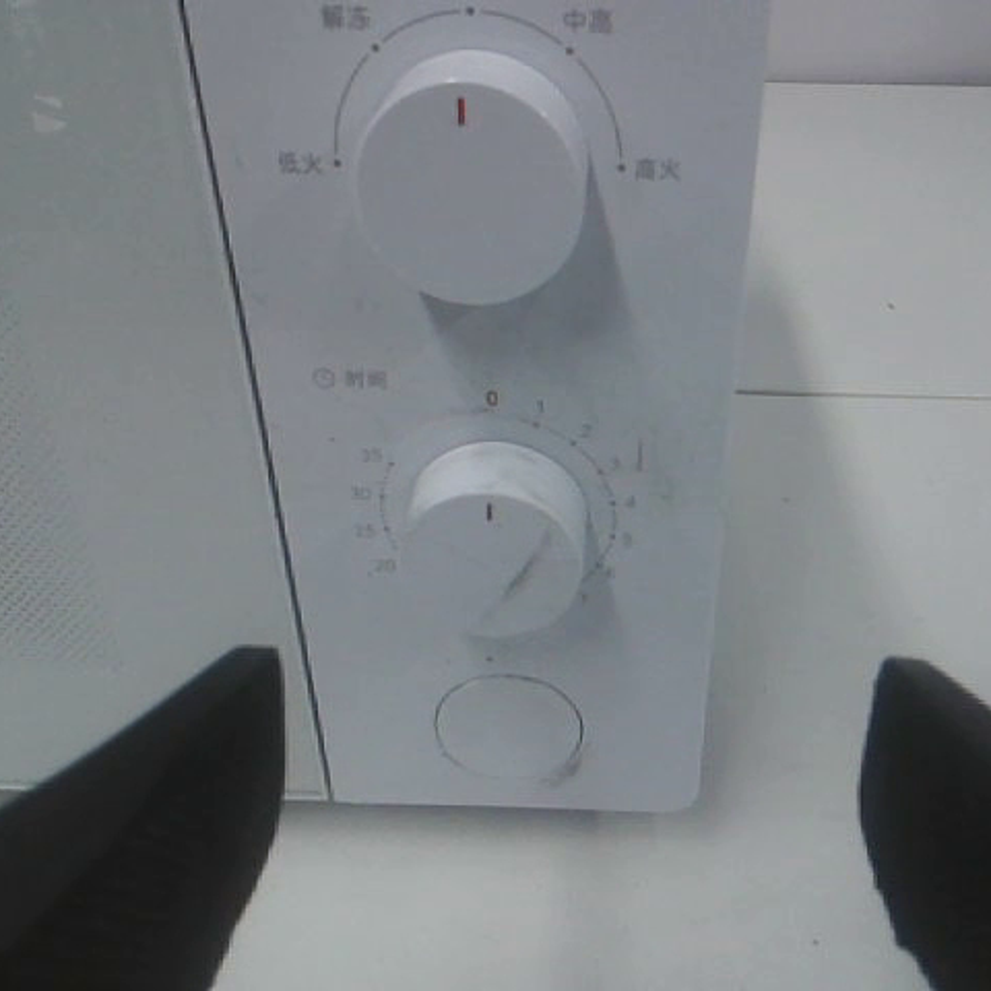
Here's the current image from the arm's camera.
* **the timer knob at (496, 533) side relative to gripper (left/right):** left
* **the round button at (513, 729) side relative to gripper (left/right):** left
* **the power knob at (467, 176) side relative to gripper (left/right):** left
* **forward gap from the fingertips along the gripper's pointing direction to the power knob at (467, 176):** 6.4 cm
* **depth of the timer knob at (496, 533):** 19.6 cm
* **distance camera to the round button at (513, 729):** 24.7 cm
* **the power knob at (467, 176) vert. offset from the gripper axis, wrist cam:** 5.6 cm up
